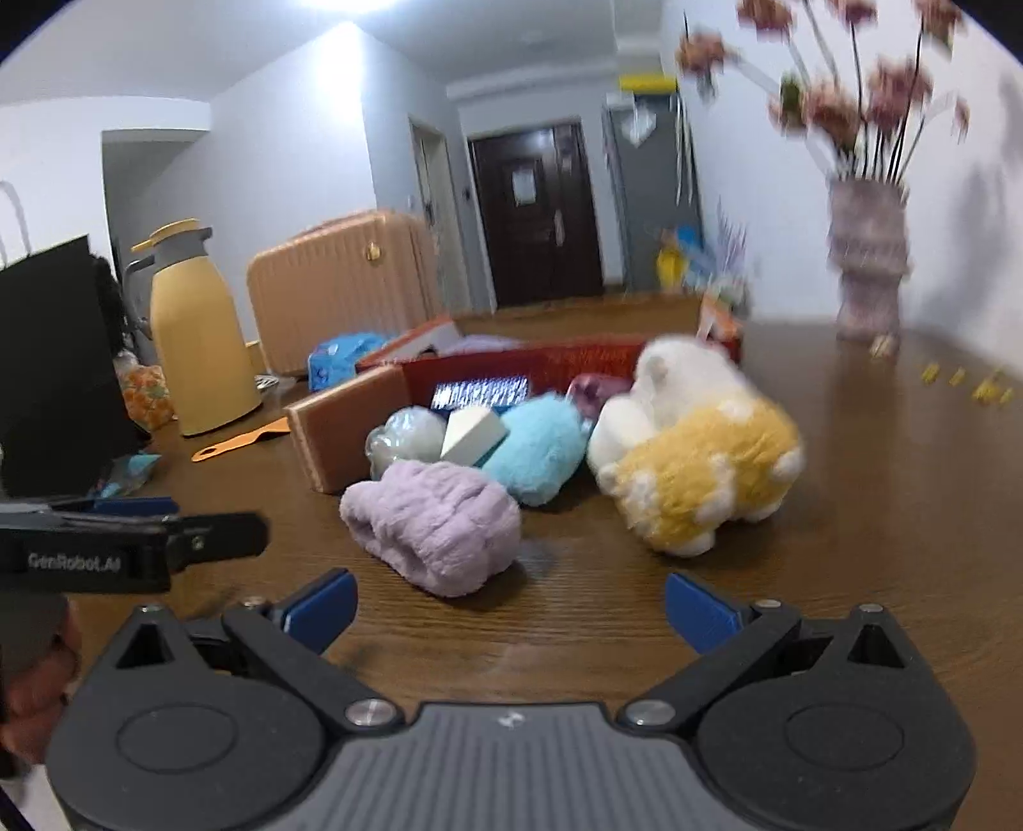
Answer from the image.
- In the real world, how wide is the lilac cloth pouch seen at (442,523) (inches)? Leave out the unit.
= 3.0
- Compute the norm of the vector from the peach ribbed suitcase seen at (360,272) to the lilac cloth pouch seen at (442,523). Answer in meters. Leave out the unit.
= 0.565
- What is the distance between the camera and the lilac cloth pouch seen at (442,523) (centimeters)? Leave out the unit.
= 20.9
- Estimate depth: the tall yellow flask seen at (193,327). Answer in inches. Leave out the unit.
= 20.8
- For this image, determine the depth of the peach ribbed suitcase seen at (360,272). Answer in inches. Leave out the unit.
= 25.2
